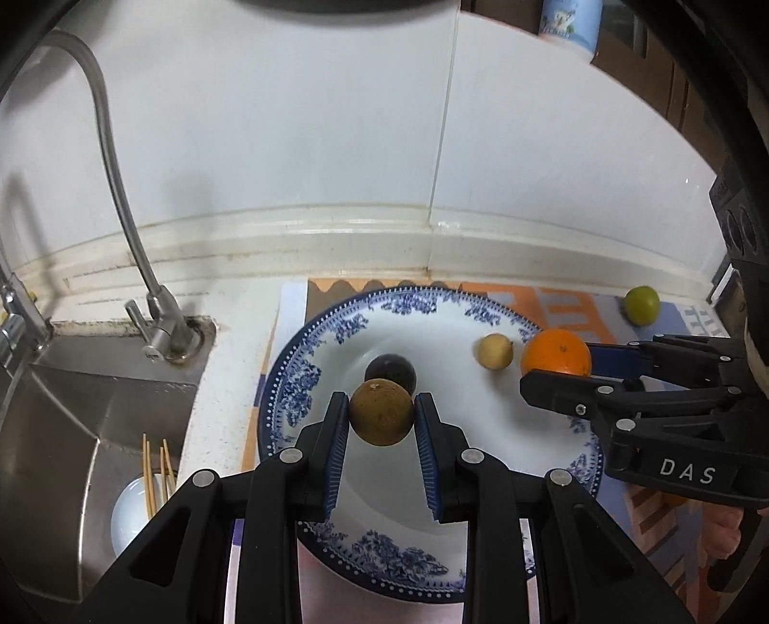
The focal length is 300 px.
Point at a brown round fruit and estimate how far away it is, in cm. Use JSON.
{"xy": [381, 419], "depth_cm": 11.0}
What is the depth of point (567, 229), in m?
0.268
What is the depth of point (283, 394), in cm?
16.2
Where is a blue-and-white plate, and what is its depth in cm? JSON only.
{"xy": [308, 379], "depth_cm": 17.4}
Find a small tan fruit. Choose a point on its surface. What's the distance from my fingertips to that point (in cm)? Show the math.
Where the fingertips would meet: at (380, 403), depth ≈ 13.1 cm
Small tan fruit: at (494, 352), depth ≈ 18.5 cm
Forward = object depth - fingertip depth = 18.5 - 13.1 = 5.4 cm
Right of the fingertips ≈ 7.5 cm
Down from the fingertips ≈ -1.8 cm
Straight-line distance = √(forward² + right² + down²) = √(5.4² + 7.5² + (-1.8)²) = 9.4 cm
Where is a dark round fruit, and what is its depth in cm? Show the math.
Location: (395, 370)
Opposite edges: (369, 364), (416, 379)
Size in the image = √((416 - 369)² + (379 - 364)²) = 49 px
Physical size ≈ 2.9 cm
Depth = focal length × physical size / size in the image = 300 × 2.9 / 49 = 17.8 cm
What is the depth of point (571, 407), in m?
0.102
